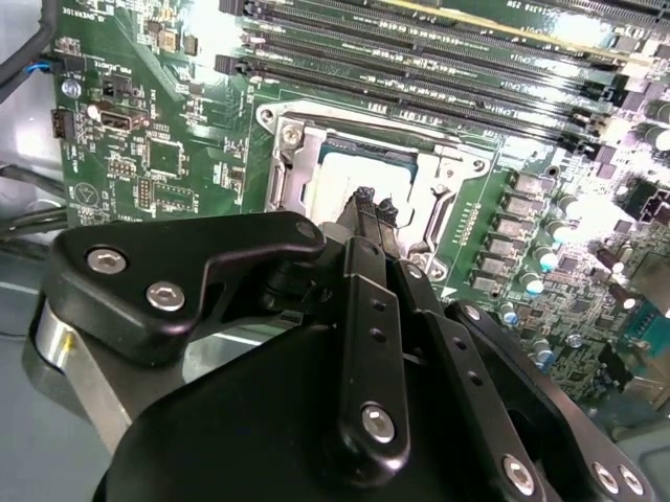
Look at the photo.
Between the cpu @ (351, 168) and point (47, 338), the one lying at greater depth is the cpu @ (351, 168).
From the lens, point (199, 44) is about 17 cm away.
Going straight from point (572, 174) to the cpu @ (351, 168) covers 10 cm.
